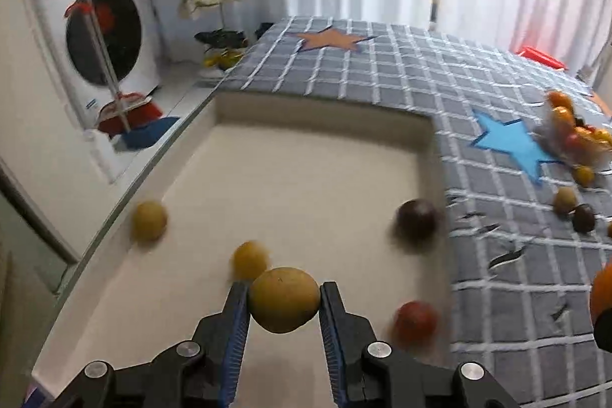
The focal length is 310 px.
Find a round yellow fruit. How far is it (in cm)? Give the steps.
Position in the image: (285, 297)
Edge pixels: (249, 300), (319, 300)
Apparent size = 319 - 249 = 70 px
Actual size ~ 2.6 cm
Distance from the camera = focal length * actual size / apparent size = 310 * 2.6 / 70 = 11.5 cm
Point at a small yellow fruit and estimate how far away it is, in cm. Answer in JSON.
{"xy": [149, 218], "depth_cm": 19.6}
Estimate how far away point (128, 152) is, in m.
1.20
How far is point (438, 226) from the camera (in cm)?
18.1
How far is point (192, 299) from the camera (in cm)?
17.6
